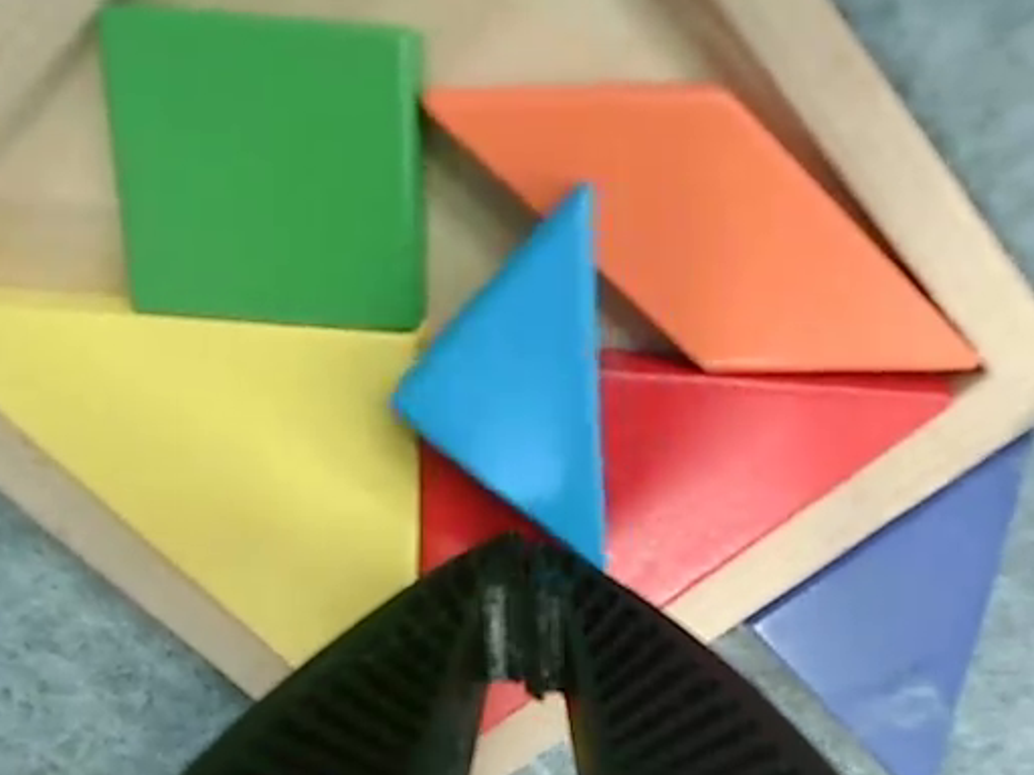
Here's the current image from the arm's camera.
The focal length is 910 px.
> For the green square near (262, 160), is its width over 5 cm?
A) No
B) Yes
A
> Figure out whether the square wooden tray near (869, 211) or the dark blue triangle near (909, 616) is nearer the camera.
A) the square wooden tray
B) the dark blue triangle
A
